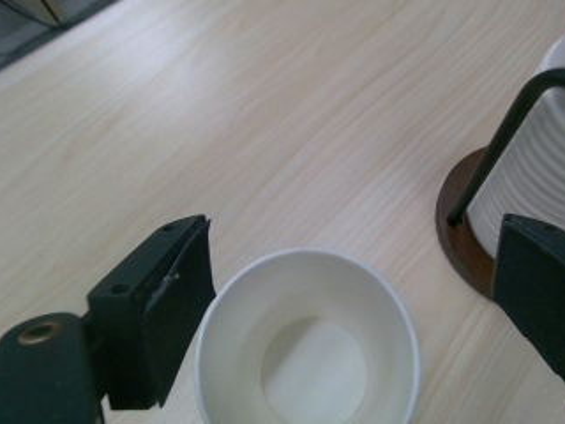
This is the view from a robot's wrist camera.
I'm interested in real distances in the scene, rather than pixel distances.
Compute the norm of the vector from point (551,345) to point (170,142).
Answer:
Around 0.248 metres.
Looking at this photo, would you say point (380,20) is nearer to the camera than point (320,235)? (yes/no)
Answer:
No.
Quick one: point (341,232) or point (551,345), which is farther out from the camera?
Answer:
The more distant is point (341,232).
